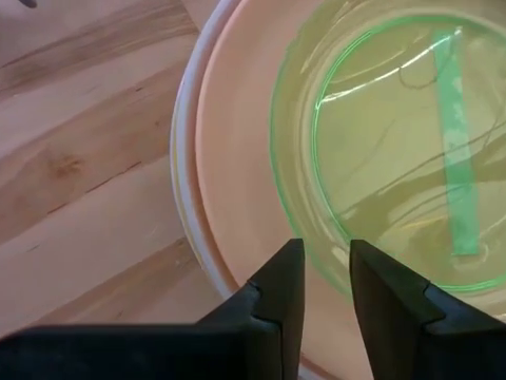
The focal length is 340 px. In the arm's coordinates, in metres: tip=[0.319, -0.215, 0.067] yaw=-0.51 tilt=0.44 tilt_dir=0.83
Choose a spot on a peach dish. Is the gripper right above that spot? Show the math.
Peach dish: pixel (233, 137)
Spot straight below the gripper: (314, 245)
Offset right in the image ≈ -0.033 m
Offset up in the image ≈ 0.040 m
Image right, in the arm's axes = (cos(yaw), sin(yaw)) = (cos(-0.51), sin(-0.51)) = (0.873, -0.488)
Image up, in the arm's axes = (-sin(yaw), cos(yaw)) = (0.488, 0.873)
Move = offset right × image right + offset up × image up = -0.033 × (0.873, -0.488) + 0.040 × (0.488, 0.873) = (-0.009, 0.051) m
Goal = tip + move = (0.319, -0.215) + (-0.009, 0.051) = (0.310, -0.164) m
Distance to move = √((-0.009)² + 0.051²) = 0.052 m
Lined up (within 0.02 m)? 0.052 ≥ 0.02, so no
